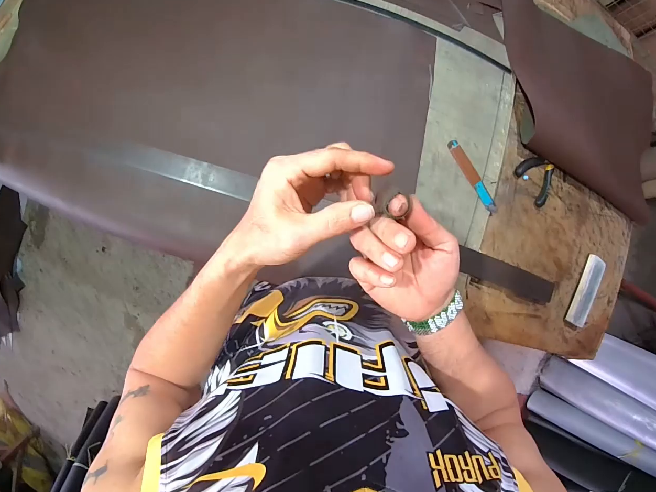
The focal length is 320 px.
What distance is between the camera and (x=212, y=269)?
0.279m

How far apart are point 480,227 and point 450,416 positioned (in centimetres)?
42.5

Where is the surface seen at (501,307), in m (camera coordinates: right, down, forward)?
(0.370, 0.131, 0.607)

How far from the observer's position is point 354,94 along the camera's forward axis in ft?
1.707

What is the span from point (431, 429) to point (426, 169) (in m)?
0.451

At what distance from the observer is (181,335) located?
29.7 centimetres

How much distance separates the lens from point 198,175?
516 millimetres

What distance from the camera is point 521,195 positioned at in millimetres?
595

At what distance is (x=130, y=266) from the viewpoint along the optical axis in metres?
1.305

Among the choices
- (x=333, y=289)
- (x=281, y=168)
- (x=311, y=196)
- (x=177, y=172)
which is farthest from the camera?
(x=177, y=172)

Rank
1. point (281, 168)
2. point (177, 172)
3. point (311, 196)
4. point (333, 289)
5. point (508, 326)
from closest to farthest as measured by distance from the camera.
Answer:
point (281, 168) → point (311, 196) → point (333, 289) → point (177, 172) → point (508, 326)

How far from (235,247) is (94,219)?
0.467 metres

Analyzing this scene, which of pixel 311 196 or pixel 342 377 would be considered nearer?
pixel 342 377

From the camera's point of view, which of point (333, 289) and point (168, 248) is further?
point (168, 248)

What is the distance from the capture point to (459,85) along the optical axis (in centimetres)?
54.8

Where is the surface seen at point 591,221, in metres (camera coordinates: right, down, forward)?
(0.676, -0.063, 0.622)

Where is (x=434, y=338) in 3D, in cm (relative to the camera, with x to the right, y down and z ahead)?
(11.2, 9.8, 31.8)

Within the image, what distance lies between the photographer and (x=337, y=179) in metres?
0.291

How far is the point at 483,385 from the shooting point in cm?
32.5

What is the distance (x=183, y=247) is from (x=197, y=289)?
0.919 ft

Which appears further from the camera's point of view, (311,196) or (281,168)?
(311,196)

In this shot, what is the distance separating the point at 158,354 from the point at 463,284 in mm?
518

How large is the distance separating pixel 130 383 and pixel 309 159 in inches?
12.20
